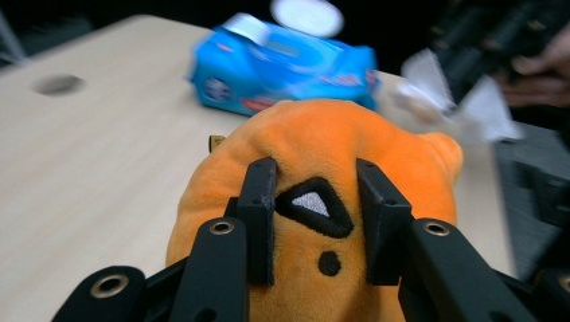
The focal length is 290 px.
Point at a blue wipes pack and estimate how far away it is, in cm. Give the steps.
Pixel: (264, 63)
Opposite edges: (194, 52), (372, 93)
Apparent size = √((372 − 194)² + (93 − 52)²) = 183 px
True size ≈ 19.4 cm
Depth = focal length × true size / apparent size = 290 × 19.4 / 183 = 30.7 cm
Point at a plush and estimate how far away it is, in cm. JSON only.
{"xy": [313, 133], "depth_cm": 9.7}
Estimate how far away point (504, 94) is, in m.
0.235
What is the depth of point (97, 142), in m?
0.297
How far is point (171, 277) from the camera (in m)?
0.066
